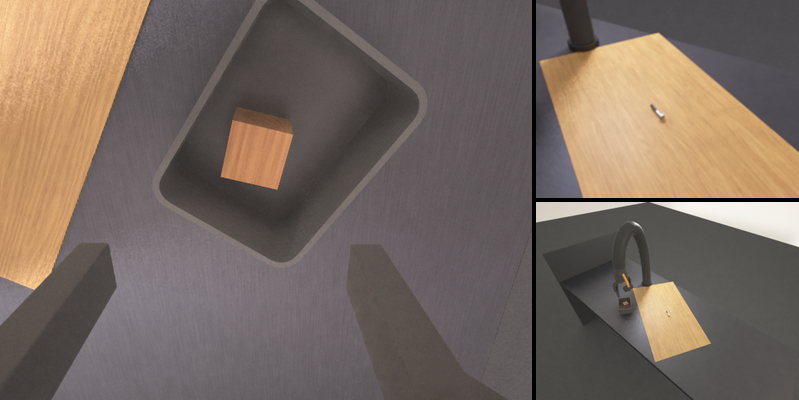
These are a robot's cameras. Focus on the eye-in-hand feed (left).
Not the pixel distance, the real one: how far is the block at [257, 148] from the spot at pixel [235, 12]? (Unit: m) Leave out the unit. 0.073
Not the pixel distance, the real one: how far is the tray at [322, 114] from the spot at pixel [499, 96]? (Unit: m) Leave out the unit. 0.102
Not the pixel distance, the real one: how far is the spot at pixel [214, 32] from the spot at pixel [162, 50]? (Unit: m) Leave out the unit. 0.031
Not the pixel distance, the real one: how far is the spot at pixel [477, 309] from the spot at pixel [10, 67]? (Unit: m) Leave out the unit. 0.353
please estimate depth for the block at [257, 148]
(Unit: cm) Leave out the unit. 18.8
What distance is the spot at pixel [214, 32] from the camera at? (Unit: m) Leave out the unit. 0.195
